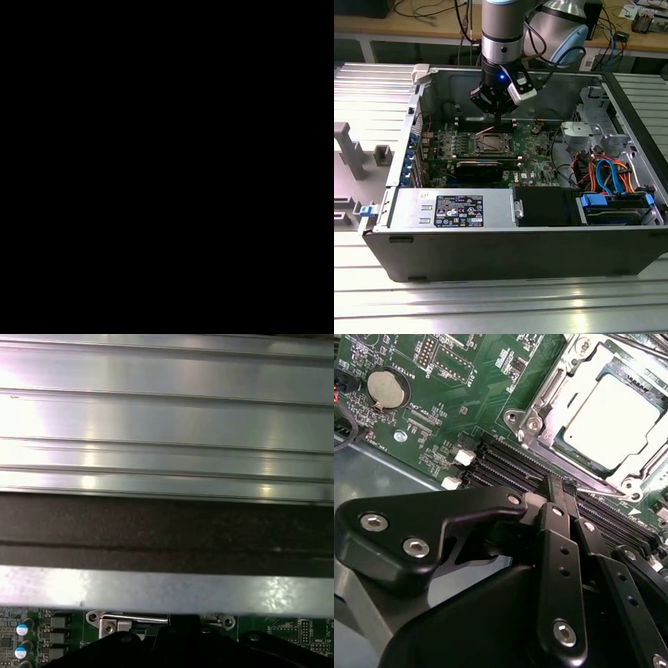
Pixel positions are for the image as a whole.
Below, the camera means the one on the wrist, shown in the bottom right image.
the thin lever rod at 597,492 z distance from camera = 0.19 metres
